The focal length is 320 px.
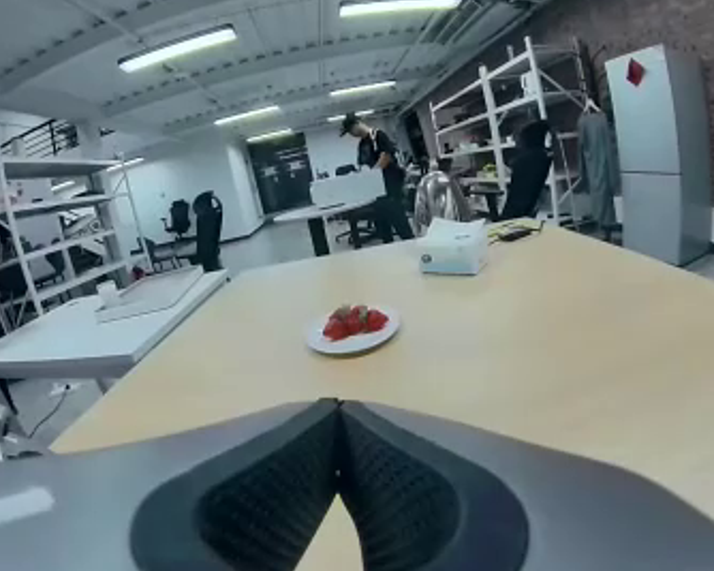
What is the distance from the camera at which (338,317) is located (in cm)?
51.9

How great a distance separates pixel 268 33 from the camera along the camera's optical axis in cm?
300.4

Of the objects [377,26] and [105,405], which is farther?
[377,26]

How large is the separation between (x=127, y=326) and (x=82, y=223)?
346.5cm

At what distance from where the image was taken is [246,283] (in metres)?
0.94

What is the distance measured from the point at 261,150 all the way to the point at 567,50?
4.24 m

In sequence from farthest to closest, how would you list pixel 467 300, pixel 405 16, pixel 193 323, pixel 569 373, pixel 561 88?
pixel 405 16, pixel 561 88, pixel 193 323, pixel 467 300, pixel 569 373

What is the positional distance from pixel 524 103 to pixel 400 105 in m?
2.21

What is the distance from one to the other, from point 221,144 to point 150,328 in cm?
460.1

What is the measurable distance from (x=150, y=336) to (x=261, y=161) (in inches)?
181.24

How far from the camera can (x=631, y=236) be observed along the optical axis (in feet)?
6.83

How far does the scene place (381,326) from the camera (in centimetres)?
50.9

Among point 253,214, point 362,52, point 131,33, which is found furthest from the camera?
point 253,214

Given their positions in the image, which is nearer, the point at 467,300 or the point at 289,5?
the point at 467,300

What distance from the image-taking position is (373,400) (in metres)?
0.36

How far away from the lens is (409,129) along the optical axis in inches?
169.92

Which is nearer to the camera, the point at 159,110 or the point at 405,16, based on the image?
the point at 405,16

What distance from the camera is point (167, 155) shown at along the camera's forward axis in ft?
14.31

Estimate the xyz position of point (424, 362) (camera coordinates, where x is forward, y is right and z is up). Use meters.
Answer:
(0.414, 0.087, -0.100)

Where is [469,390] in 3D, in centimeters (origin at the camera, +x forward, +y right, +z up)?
(34.5, 12.3, -11.7)

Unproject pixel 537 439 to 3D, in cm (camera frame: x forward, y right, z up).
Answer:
(25.9, 15.9, -13.9)

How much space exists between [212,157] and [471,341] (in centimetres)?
506.0

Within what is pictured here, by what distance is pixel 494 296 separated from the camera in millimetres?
542
